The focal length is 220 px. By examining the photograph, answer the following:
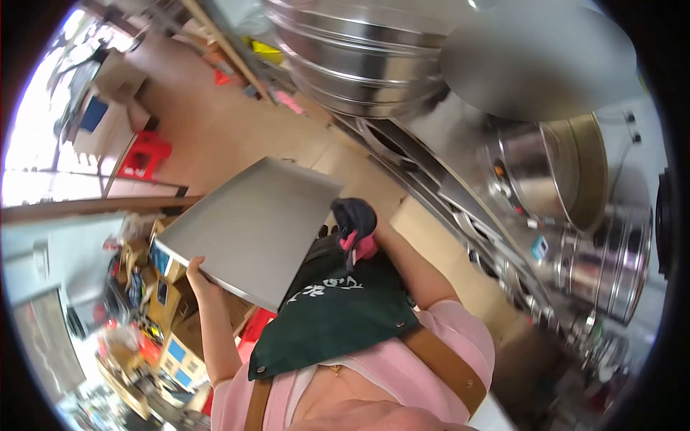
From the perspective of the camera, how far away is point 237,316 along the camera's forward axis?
1.03 meters

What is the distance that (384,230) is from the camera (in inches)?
16.37

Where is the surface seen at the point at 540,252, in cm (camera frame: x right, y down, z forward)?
(79.0, 11.2, 57.6)

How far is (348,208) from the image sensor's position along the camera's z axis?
39.5cm

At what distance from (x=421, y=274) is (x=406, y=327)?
0.20 meters

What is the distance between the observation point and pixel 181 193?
125.6cm

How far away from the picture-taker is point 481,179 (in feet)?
2.06

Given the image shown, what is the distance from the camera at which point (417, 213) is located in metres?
1.44

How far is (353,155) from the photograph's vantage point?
128.5 cm

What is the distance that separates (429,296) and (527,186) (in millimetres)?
421

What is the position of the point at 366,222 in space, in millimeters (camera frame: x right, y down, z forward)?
(51, -2, 392)

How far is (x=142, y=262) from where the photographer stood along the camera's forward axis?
755 mm

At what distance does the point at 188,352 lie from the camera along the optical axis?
0.63m

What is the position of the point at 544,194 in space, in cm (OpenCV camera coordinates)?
(58.6, -8.2, 40.7)
